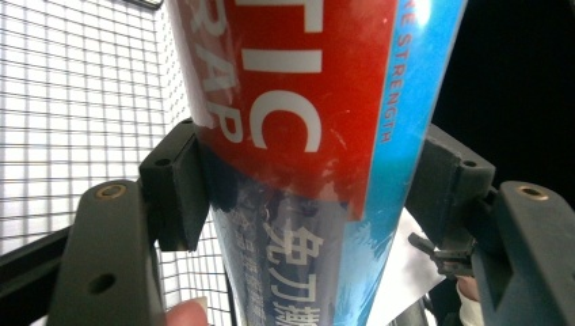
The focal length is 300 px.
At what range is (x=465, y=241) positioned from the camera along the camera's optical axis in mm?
90

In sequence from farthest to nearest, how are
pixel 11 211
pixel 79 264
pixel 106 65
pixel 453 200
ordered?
1. pixel 106 65
2. pixel 11 211
3. pixel 453 200
4. pixel 79 264

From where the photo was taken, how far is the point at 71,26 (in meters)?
0.345

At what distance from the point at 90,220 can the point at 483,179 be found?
99 mm

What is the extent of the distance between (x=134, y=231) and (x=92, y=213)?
0.51 inches

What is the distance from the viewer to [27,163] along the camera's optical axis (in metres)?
0.288

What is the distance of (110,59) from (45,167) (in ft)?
0.505

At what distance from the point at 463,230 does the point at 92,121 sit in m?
0.379

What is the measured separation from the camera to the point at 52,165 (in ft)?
0.989

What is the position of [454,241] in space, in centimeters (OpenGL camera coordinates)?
(5.2, -2.4, -9.0)

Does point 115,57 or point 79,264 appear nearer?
point 79,264

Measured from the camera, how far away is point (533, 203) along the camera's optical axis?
6.9 centimetres

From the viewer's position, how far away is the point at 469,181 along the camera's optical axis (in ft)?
0.266

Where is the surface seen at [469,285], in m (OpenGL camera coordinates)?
(0.305, -0.205, -0.488)

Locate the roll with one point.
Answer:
(297, 136)

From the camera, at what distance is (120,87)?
367mm

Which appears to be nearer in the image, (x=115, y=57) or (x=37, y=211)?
(x=37, y=211)

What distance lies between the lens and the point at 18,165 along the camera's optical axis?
0.284 m
